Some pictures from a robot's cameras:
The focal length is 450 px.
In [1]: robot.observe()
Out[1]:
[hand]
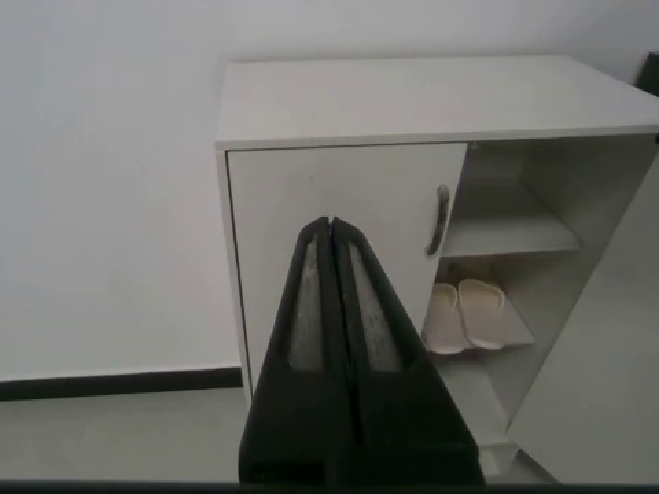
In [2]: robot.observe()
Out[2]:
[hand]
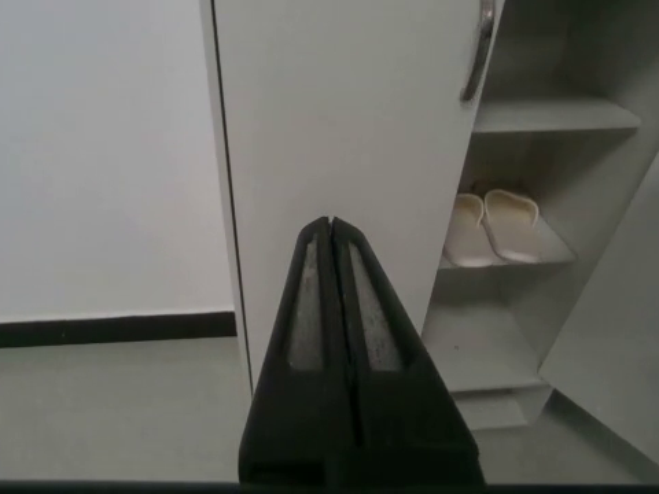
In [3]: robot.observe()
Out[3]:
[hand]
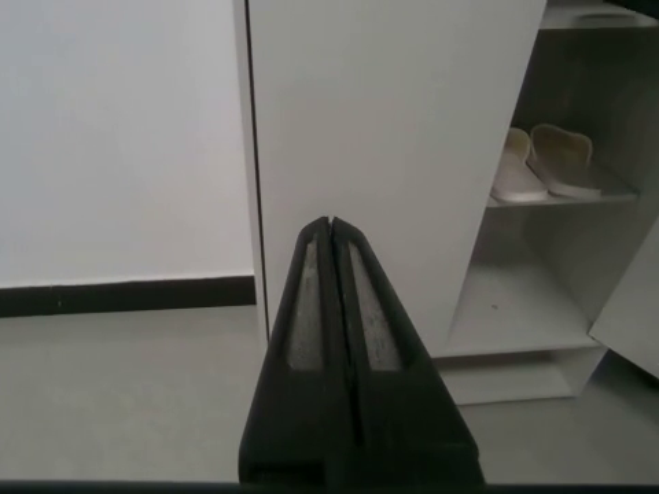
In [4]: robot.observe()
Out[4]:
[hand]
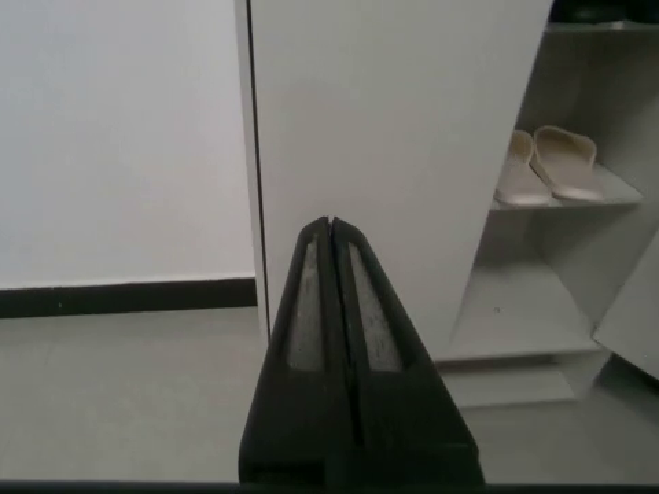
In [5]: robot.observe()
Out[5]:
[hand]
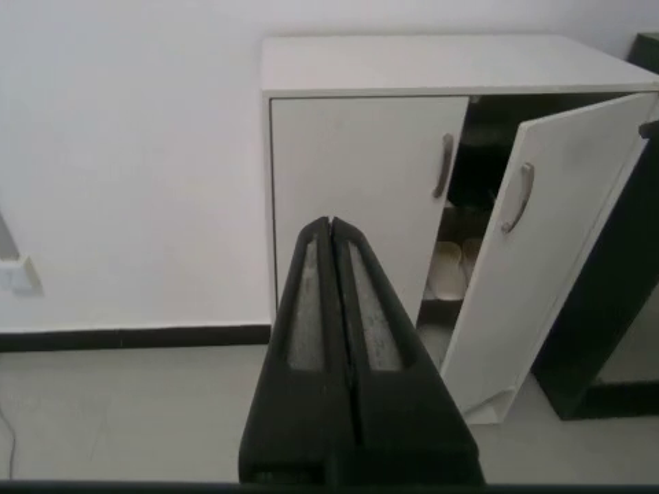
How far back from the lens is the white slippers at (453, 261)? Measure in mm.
approx. 848 millimetres
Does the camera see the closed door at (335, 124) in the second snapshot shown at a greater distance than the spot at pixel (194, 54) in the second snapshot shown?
no
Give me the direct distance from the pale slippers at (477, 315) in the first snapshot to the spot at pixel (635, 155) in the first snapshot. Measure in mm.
approx. 325 millimetres
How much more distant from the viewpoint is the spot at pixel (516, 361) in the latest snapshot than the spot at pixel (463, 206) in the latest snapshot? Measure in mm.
approx. 153 millimetres
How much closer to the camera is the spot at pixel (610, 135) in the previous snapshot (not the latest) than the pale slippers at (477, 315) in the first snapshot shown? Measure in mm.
147 millimetres
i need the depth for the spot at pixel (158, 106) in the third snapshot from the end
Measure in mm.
approx. 589 millimetres
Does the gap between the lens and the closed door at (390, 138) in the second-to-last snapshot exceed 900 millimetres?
no
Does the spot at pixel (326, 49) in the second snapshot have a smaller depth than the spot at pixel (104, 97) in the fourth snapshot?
yes
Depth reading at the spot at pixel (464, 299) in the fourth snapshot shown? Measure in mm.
approx. 677 millimetres
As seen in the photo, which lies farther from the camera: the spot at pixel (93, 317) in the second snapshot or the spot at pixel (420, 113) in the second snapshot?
the spot at pixel (93, 317) in the second snapshot
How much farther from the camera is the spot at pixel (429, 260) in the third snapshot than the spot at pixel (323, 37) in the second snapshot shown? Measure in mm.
141 millimetres
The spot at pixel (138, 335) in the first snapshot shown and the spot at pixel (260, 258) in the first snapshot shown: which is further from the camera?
the spot at pixel (138, 335) in the first snapshot shown
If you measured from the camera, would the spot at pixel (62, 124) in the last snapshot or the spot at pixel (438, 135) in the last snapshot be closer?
the spot at pixel (438, 135) in the last snapshot
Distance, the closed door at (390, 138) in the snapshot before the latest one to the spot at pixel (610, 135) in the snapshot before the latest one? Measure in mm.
approx. 375 millimetres
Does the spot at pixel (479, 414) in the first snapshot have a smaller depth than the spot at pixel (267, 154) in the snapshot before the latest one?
no
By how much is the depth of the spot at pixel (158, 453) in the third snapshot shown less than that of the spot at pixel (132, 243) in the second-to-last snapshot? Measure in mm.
108 millimetres
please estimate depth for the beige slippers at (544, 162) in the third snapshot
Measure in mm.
approx. 577 millimetres
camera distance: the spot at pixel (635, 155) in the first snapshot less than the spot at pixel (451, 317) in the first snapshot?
yes
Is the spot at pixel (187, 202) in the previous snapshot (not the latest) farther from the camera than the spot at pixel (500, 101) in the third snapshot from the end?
yes
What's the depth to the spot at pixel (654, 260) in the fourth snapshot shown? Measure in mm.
approx. 523 millimetres
